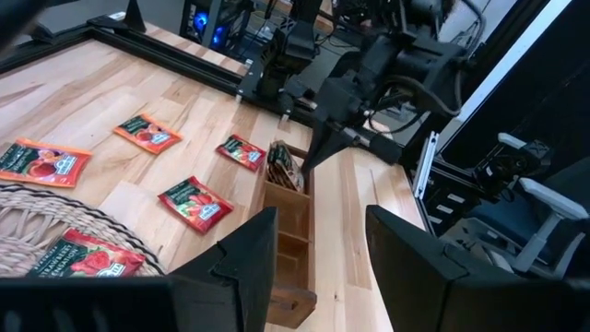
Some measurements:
The range from the camera to pixel (41,170) is 13.0 inches.
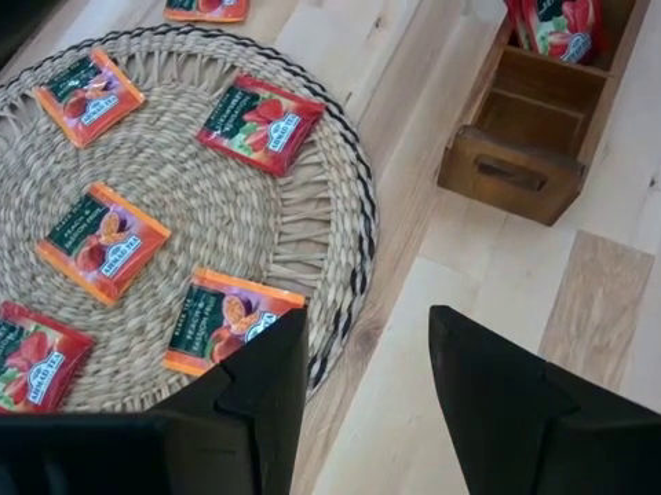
The range from the camera to pixel (310,439) is 10.2 inches.
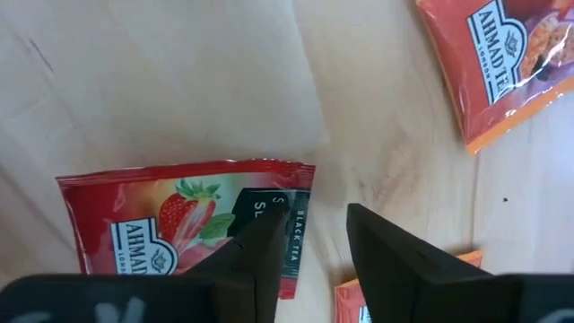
The range from the camera to pixel (327,157) is 3.9 inches.
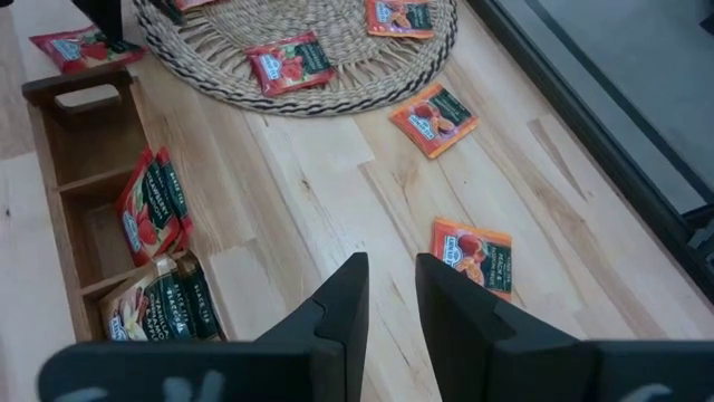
The range from the camera to pixel (211,280) is 11.2 inches.
